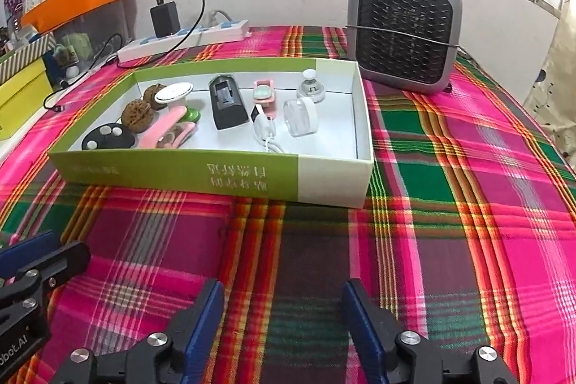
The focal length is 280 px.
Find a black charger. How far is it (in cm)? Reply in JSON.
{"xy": [227, 101], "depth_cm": 20.2}
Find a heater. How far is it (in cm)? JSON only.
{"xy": [406, 41], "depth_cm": 20.8}
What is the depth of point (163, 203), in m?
0.166
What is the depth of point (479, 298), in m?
0.114
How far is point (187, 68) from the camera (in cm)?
24.1
